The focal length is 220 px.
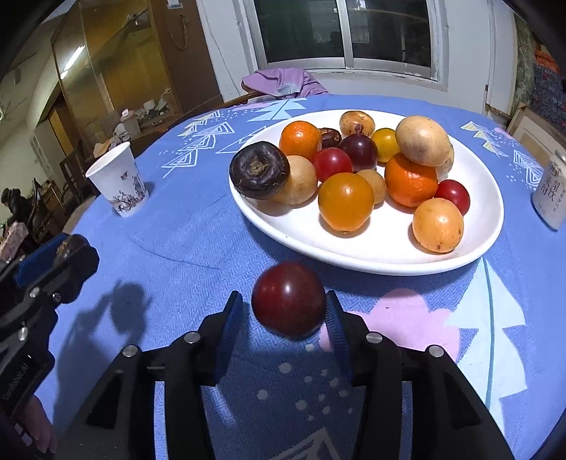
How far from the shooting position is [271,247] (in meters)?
0.162

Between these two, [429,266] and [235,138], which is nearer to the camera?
[429,266]

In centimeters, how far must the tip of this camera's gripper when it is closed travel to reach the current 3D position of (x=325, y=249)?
4.1

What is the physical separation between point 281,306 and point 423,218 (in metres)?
0.101

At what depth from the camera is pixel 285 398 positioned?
0.310 ft

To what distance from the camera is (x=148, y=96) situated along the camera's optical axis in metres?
1.056

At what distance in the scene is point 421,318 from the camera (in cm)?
10.7

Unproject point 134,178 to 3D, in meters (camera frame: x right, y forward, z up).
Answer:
(-0.189, 0.219, 0.079)

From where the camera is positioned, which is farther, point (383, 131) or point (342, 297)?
point (383, 131)

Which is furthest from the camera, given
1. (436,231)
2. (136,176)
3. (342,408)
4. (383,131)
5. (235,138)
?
(235,138)

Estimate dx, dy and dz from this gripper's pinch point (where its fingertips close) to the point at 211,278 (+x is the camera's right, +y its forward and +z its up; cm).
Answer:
(-5.5, 2.4, 1.0)

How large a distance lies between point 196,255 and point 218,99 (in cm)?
133.7

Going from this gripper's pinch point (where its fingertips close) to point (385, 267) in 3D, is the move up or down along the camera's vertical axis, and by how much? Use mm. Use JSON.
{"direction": "up", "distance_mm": 24}

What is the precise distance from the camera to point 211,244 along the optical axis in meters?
0.174

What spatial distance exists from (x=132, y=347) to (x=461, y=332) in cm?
17.5

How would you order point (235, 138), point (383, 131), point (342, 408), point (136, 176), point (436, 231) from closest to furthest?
point (342, 408) → point (436, 231) → point (383, 131) → point (136, 176) → point (235, 138)

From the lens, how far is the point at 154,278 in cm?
16.1

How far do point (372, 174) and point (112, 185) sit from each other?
27.7cm

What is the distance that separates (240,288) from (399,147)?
0.150m

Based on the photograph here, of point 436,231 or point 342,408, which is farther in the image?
point 436,231

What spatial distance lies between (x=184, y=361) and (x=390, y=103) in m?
0.491

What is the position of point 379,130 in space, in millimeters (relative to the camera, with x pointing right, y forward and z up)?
(97, 185, 113)

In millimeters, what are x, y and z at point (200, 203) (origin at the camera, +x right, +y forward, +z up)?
(-88, 216, 40)

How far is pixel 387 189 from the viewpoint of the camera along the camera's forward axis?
0.155 metres

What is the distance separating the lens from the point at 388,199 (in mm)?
164

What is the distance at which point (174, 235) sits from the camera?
0.190 metres

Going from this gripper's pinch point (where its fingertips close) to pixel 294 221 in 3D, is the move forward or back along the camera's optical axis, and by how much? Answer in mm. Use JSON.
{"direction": "forward", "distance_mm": 32}
